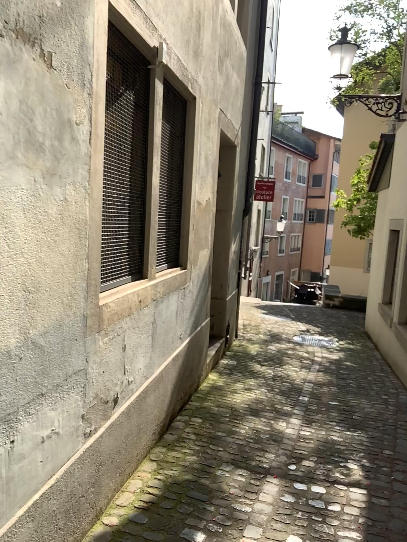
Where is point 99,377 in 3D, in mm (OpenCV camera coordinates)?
(-483, 496, 2084)

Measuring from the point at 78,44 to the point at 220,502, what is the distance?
7.36 feet

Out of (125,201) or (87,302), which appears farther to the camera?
(125,201)

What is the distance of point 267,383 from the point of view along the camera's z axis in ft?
15.1

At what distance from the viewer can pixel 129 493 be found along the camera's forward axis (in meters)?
2.37

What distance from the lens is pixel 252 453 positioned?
2998mm

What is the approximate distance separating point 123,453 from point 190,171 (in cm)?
206

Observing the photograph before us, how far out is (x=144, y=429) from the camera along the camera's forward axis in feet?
9.15

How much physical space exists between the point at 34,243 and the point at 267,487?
1.95 meters

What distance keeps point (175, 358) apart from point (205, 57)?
2.38m

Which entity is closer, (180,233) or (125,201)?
(125,201)

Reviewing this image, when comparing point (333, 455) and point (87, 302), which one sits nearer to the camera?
point (87, 302)

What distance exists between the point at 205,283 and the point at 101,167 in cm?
274

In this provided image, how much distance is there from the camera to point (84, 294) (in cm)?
188

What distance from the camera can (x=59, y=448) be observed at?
1.76 metres

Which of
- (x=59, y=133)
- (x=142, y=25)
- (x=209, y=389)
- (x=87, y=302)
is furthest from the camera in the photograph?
(x=209, y=389)

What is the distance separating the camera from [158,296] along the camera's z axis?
2883 millimetres

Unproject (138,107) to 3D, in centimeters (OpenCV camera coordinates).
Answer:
(-36, -88, 245)

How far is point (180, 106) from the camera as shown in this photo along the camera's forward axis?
3303 millimetres

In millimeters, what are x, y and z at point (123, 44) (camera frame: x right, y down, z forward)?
(-395, -1091, 2191)

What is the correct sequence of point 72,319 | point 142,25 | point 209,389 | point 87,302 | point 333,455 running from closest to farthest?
1. point 72,319
2. point 87,302
3. point 142,25
4. point 333,455
5. point 209,389

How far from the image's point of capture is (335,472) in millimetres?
2797

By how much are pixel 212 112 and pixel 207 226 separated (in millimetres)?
1033
